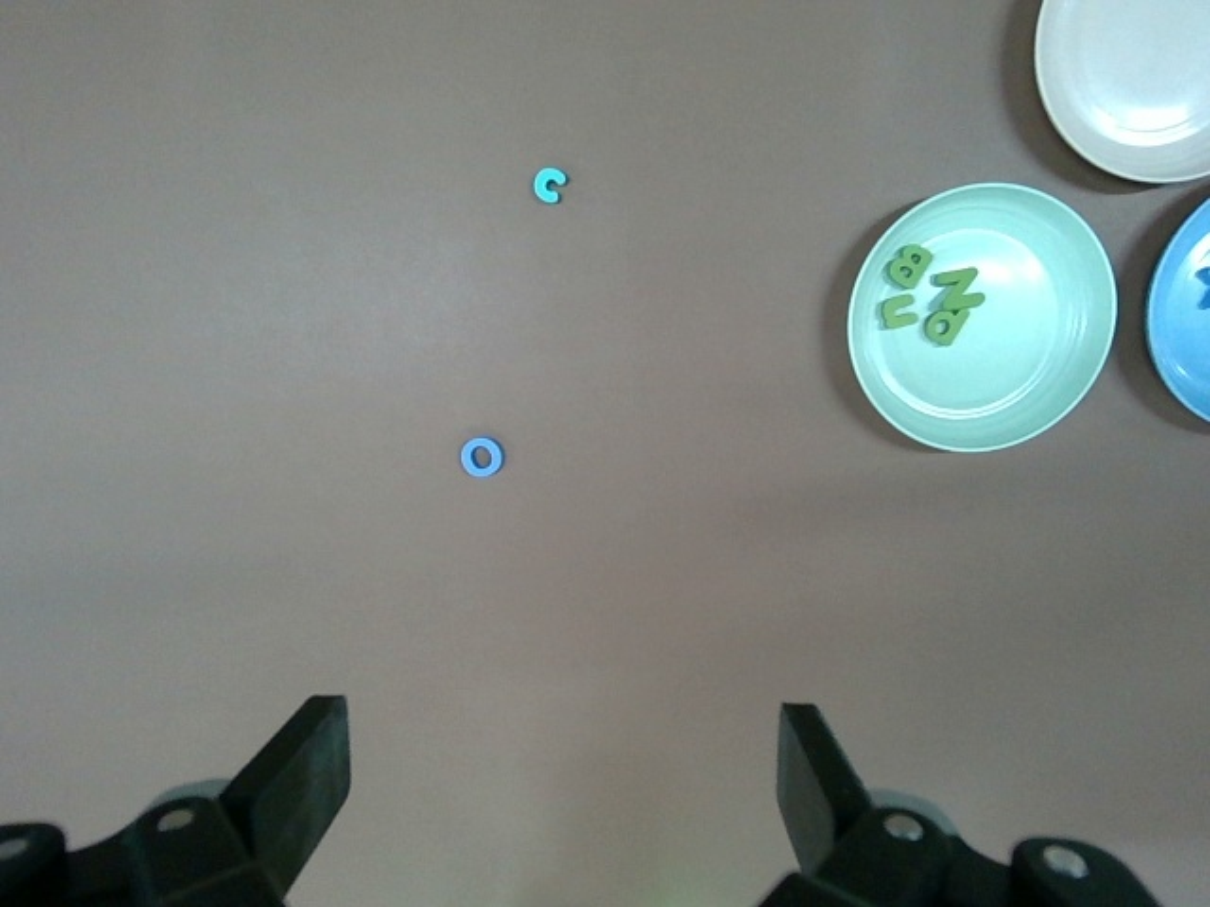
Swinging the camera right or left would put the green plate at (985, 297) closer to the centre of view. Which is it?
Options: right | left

right

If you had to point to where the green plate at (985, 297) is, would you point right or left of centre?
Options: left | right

right

